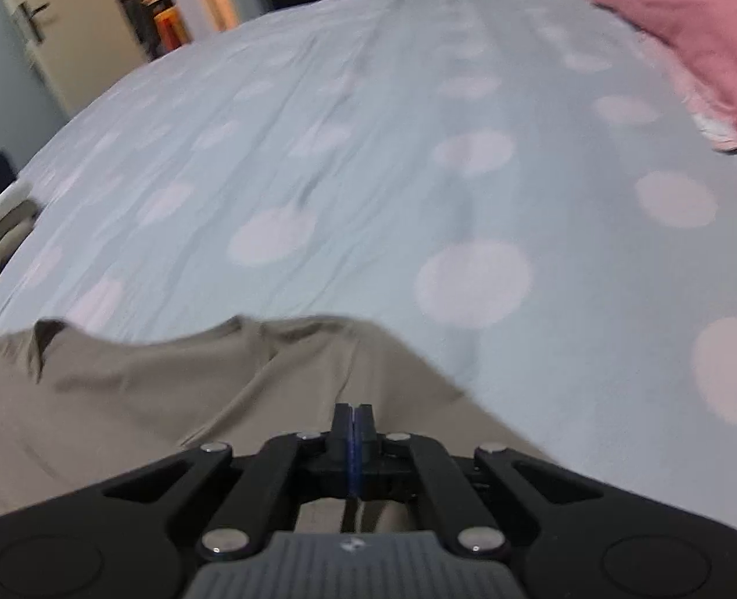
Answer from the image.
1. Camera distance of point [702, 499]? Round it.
6 in
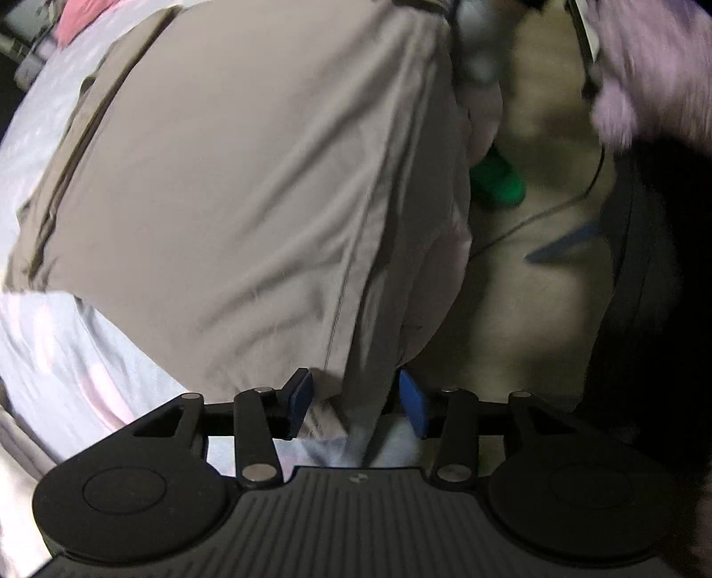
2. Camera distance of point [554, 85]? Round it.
23 in
